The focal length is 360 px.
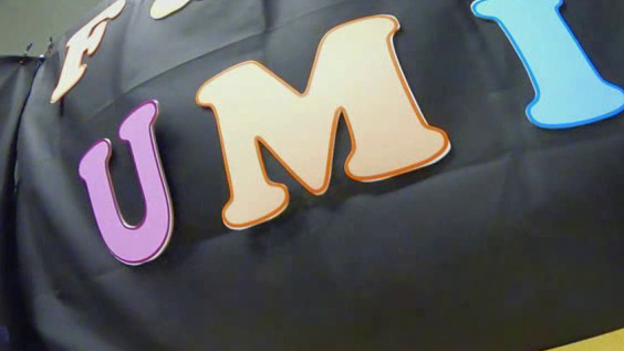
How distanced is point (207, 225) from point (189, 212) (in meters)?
0.05

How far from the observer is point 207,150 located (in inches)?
23.89

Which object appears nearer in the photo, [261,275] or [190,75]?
[261,275]

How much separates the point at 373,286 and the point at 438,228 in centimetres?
13.3

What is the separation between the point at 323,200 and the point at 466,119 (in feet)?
0.81

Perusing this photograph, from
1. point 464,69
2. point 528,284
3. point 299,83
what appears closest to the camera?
point 528,284

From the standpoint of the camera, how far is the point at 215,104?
614mm

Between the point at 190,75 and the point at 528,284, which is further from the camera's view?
the point at 190,75

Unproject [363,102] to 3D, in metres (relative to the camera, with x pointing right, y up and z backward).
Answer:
(0.071, 0.126, -0.524)

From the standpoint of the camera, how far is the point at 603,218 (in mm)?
367

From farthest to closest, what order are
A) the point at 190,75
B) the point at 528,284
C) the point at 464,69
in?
the point at 190,75 → the point at 464,69 → the point at 528,284

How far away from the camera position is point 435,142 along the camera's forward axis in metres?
0.48

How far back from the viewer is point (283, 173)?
1.793ft

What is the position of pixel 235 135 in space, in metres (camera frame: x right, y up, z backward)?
(-0.130, 0.079, -0.588)

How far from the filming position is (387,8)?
55.3 centimetres

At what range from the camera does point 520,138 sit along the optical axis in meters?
0.43

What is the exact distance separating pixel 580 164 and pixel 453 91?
21.9 cm

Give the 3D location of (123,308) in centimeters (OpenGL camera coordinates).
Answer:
(-43.0, -27.7, -64.6)

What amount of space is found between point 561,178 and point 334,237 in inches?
13.32

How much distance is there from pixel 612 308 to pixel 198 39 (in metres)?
0.92

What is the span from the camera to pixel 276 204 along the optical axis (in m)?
0.54

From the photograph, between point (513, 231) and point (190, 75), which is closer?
point (513, 231)

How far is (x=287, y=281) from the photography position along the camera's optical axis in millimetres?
527
